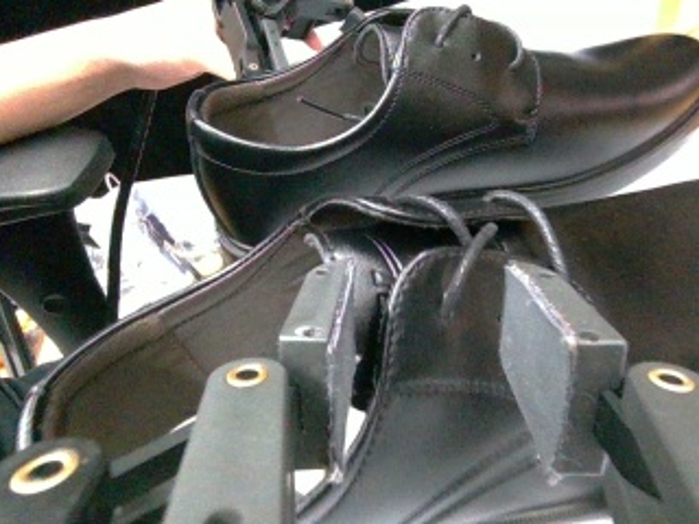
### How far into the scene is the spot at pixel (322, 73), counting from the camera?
233 mm

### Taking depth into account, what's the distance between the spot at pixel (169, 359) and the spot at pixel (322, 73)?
154 mm

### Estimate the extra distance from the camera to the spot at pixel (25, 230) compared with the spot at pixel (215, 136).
156 mm

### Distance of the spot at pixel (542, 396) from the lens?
78 mm

